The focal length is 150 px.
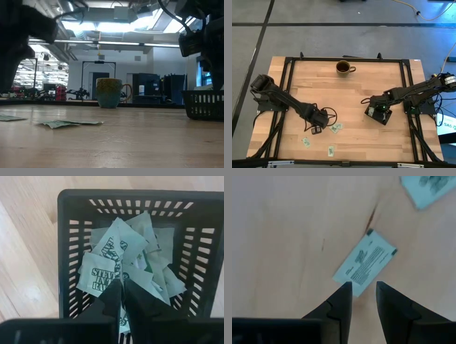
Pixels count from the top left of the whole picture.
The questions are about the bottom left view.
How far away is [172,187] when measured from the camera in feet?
0.462

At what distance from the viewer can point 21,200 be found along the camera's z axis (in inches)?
6.70

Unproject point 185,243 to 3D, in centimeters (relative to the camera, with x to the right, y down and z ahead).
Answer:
(6.6, -1.5, 13.7)

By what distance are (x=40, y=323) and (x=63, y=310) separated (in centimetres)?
10.0

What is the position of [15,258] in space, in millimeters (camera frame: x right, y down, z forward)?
(-123, -1, 189)

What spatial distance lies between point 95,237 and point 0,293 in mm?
165

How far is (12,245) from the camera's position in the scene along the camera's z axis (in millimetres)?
185

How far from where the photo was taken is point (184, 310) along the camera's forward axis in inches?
5.20

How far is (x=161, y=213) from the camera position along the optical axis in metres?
0.132

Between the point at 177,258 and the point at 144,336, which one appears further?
the point at 177,258

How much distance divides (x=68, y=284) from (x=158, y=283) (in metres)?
0.077

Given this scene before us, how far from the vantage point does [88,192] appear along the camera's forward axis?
4.06 inches

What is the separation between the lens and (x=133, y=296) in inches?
3.00

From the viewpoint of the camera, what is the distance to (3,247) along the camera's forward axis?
188 millimetres

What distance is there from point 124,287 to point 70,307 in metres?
0.071

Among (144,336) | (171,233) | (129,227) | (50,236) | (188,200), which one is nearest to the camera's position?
(144,336)

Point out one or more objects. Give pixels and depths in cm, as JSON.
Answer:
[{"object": "black slotted bin", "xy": [70, 250], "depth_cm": 12.5}]

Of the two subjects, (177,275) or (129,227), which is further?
(177,275)
